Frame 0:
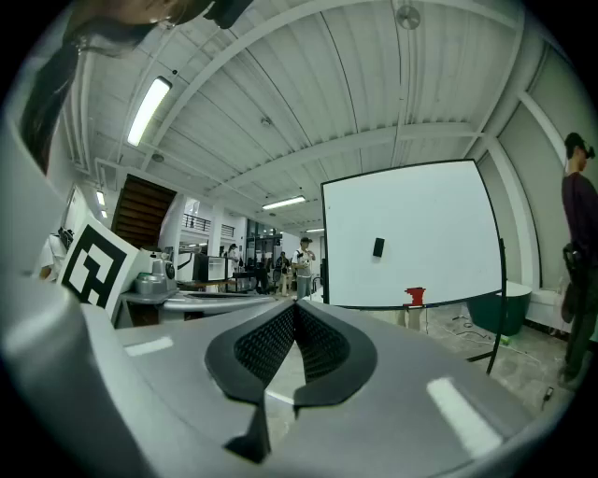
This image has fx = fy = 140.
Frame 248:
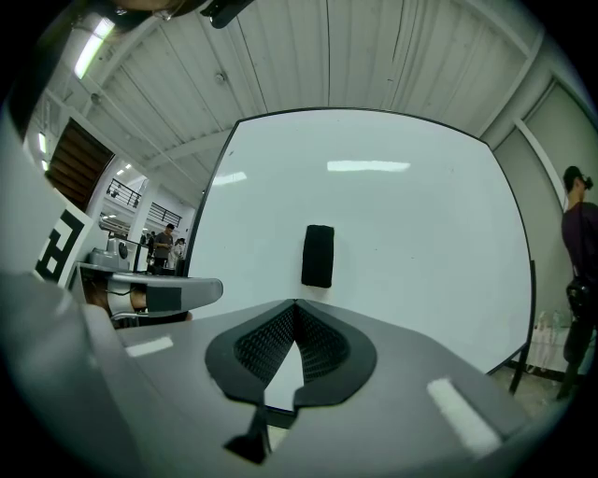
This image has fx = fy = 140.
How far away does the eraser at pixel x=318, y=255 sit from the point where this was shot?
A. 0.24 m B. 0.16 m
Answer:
A
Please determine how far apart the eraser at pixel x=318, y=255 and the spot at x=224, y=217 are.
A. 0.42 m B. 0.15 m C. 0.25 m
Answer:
C
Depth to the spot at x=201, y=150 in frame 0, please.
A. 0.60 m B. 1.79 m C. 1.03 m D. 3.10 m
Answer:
B
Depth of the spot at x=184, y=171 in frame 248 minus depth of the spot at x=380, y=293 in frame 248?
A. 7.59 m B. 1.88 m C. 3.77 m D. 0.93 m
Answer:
B
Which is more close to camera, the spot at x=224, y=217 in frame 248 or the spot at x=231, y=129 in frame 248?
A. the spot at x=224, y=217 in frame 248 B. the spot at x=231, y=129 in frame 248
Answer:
A
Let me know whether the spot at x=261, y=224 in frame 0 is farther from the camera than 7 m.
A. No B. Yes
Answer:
A
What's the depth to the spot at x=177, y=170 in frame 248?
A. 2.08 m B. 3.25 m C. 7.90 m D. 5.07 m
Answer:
A
